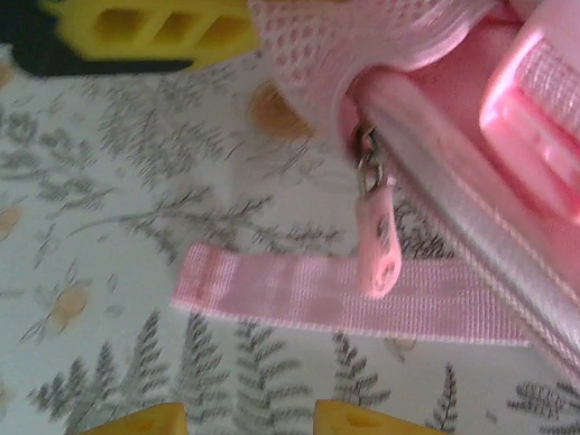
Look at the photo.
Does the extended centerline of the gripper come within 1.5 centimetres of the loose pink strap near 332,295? no
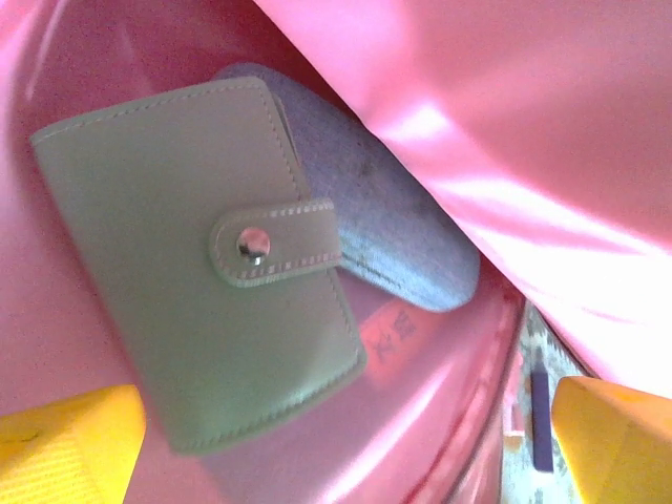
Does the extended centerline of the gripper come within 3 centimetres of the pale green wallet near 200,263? no
